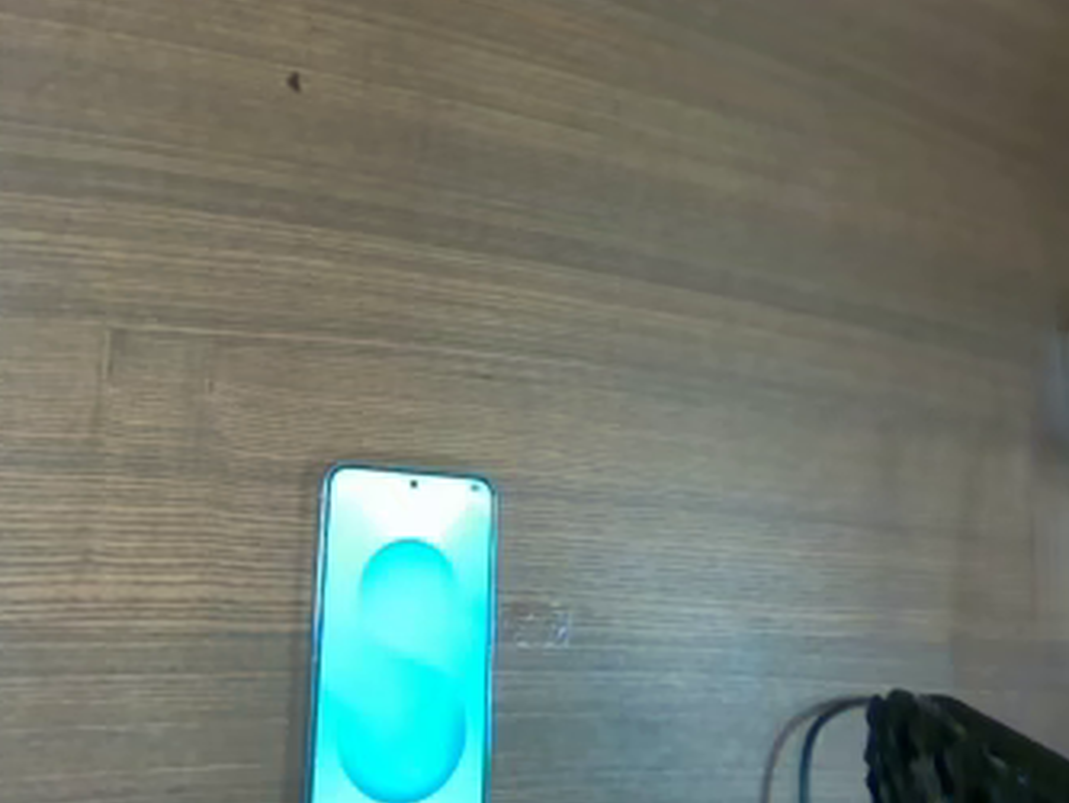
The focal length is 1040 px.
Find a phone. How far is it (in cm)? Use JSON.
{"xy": [409, 525], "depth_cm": 38.9}
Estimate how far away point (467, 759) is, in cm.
38.2
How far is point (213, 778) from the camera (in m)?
0.353
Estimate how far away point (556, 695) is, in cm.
41.1
